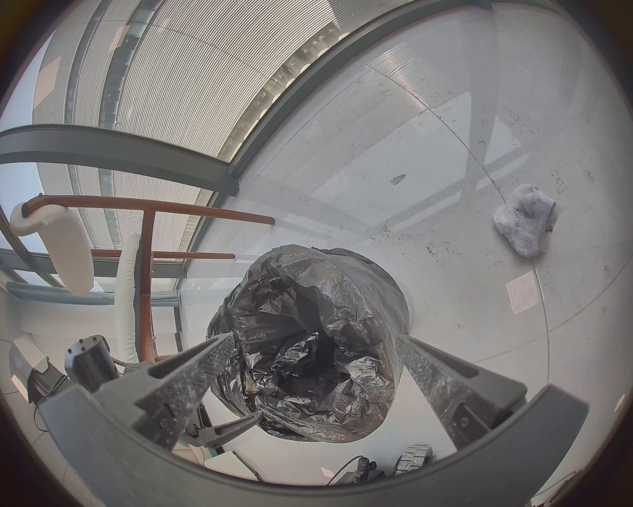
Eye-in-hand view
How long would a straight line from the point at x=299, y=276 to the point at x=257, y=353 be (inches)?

Straight line: 6.9 inches.

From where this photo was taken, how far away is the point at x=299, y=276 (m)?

The depth is 0.148 meters.

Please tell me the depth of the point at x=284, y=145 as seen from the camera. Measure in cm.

It's about 57.4 centimeters away.

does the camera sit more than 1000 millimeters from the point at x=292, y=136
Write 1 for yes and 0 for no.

0

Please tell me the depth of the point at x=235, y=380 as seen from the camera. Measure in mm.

Its depth is about 207 millimeters.

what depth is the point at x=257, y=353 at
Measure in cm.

It's about 23.3 centimeters away.

